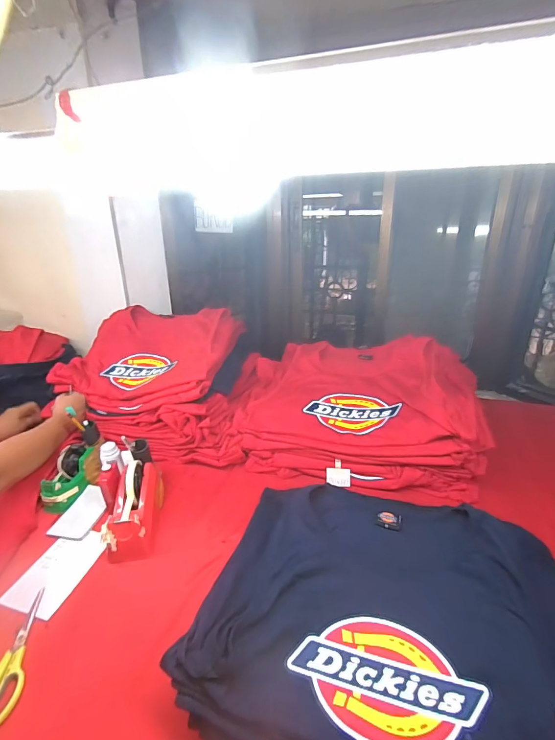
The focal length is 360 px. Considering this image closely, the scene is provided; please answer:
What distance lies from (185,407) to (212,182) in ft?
2.929

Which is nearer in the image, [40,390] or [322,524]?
[322,524]

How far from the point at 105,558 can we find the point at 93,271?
1.015 m

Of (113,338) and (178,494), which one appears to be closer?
(178,494)

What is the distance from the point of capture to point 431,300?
1.470m

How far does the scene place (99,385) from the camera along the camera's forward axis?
100.0 centimetres

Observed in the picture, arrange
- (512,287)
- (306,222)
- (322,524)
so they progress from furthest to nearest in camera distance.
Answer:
(306,222) > (512,287) > (322,524)

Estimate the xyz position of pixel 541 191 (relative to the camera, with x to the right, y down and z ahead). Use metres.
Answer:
(0.838, -0.566, 1.155)

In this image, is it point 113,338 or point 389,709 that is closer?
point 389,709

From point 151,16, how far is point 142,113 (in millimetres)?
234

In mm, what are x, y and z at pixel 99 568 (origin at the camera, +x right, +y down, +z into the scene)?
(-325, 362, 664)

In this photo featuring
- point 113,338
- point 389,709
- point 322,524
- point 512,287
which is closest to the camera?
point 389,709

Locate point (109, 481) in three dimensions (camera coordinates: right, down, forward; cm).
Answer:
(-34.5, 23.0, 74.9)

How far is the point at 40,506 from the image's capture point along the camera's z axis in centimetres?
77.3

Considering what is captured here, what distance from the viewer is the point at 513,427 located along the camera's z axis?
1.110 m

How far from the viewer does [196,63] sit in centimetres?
111.6

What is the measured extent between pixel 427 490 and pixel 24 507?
865 mm

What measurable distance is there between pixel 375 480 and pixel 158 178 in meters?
1.164

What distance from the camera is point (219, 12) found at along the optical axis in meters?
1.039

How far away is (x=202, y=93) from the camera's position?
117.4 cm

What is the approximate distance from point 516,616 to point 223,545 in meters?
0.471

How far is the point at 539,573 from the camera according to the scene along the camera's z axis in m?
0.518

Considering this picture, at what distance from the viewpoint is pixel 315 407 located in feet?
2.980
